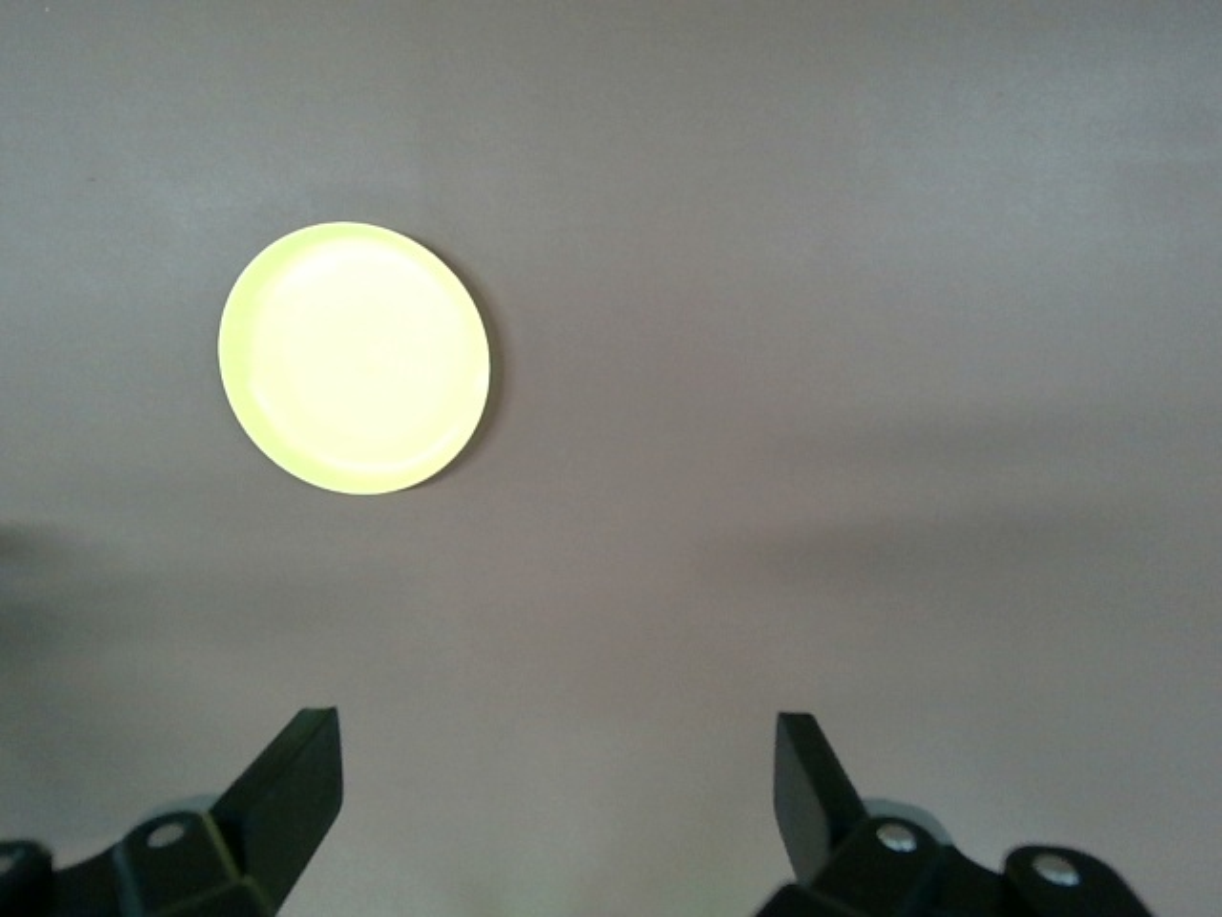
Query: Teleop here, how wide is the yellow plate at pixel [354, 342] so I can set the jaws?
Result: 0.188 meters
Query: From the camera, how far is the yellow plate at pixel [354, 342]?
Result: 0.516 meters
